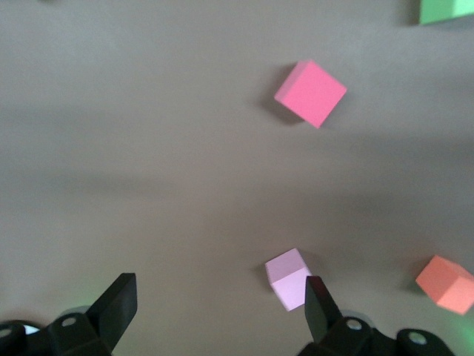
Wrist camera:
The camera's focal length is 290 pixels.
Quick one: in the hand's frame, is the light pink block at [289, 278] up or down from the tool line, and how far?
Down: 0.115 m.

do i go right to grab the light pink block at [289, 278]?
Yes.

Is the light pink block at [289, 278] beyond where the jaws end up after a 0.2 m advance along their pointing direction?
Yes.

